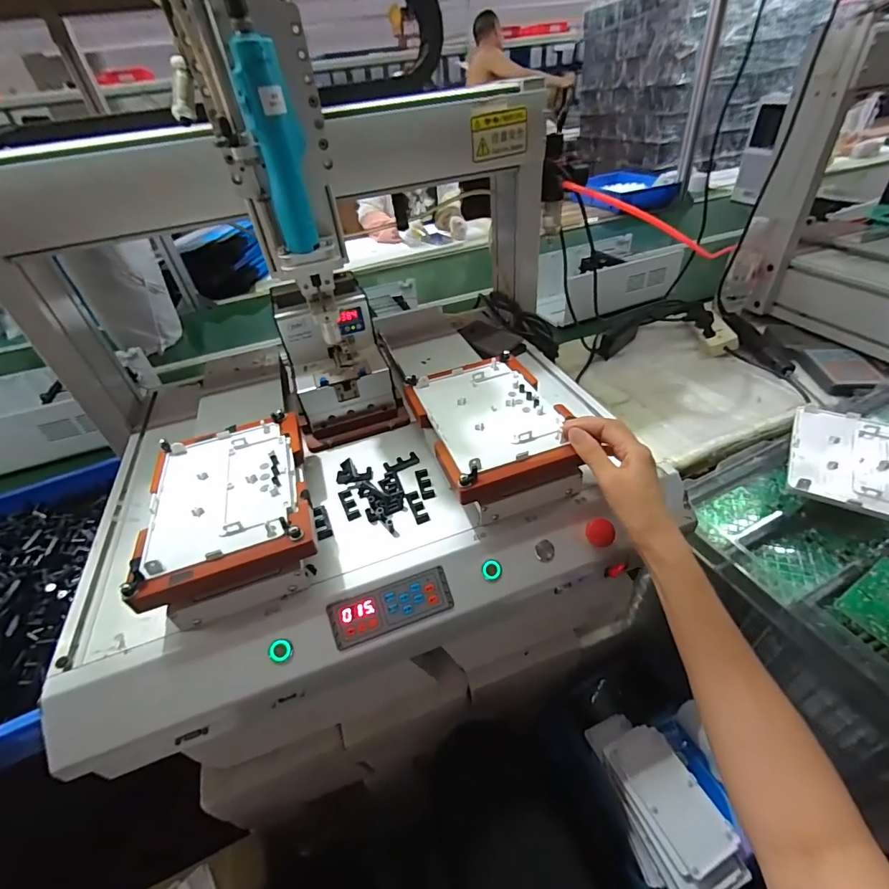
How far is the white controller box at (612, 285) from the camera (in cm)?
116.7
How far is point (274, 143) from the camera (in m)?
0.40
